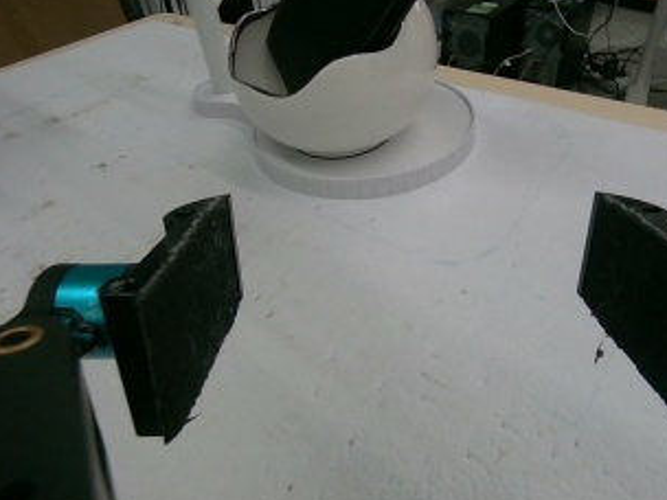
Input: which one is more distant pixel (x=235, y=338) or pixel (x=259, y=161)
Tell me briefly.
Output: Farther: pixel (x=259, y=161)
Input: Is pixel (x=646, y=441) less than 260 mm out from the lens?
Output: Yep
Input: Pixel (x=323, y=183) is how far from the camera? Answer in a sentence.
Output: Its depth is about 310 mm.
